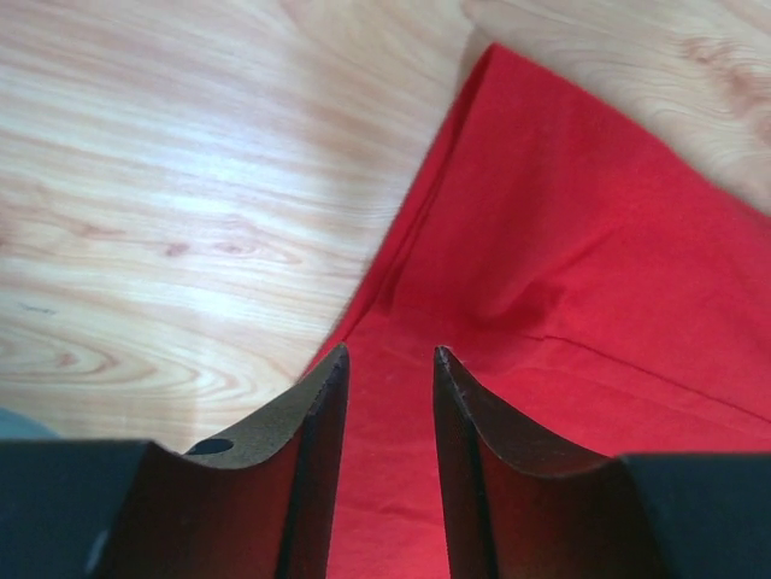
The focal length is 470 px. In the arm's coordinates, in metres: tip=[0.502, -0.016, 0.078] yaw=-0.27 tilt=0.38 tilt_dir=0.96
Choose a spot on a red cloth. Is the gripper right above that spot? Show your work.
Red cloth: pixel (593, 280)
Spot straight below the gripper: (372, 271)
Error right in the picture ≈ 0.102 m
Error up in the picture ≈ -0.008 m
Picture right, in the arm's axes = (cos(yaw), sin(yaw)) = (cos(-0.27), sin(-0.27)) = (0.964, -0.267)
Picture up, in the arm's axes = (-sin(yaw), cos(yaw)) = (0.267, 0.964)
Move = error right × picture right + error up × picture up = 0.102 × (0.964, -0.267) + (-0.008) × (0.267, 0.964) = (0.096, -0.035) m
New position = tip + move = (0.502, -0.016) + (0.096, -0.035) = (0.598, -0.051) m
Length of the move = √(0.096² + (-0.035)²) = 0.102 m
Lined up (within 0.02 m)? 0.102 ≥ 0.02, so no
